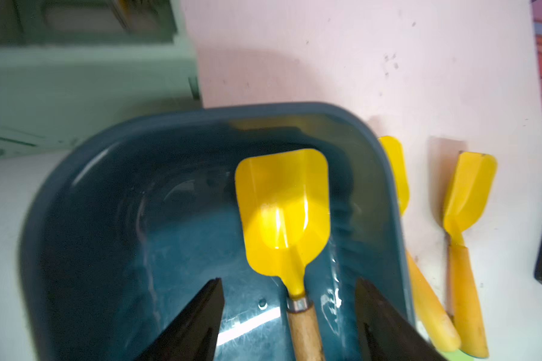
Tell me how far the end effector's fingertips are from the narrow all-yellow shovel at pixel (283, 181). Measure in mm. 68
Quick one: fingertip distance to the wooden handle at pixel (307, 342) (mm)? 77
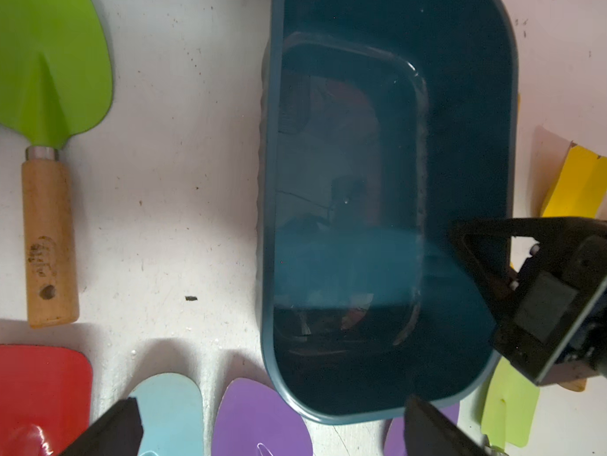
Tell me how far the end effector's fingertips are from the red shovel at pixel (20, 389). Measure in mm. 150
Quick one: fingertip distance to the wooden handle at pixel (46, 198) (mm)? 147
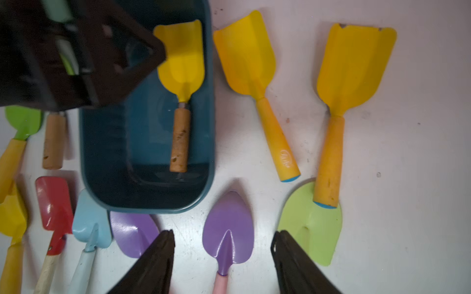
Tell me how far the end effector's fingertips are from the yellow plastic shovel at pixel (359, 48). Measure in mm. 246
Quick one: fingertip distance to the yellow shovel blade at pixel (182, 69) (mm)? 212
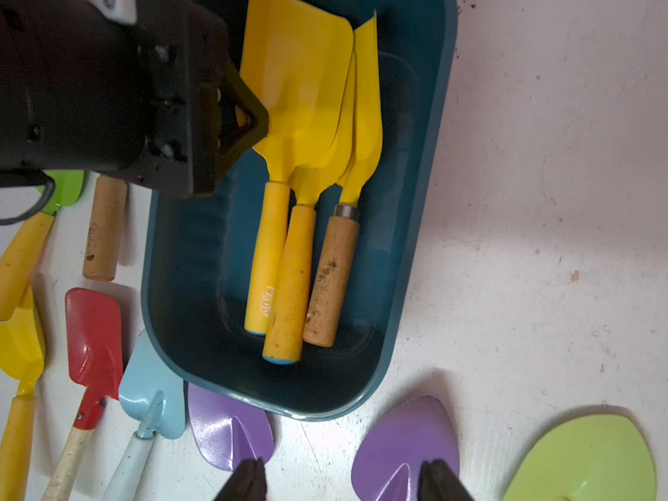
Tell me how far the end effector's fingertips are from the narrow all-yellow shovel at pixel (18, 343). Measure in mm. 393
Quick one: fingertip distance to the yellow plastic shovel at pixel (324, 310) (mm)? 136
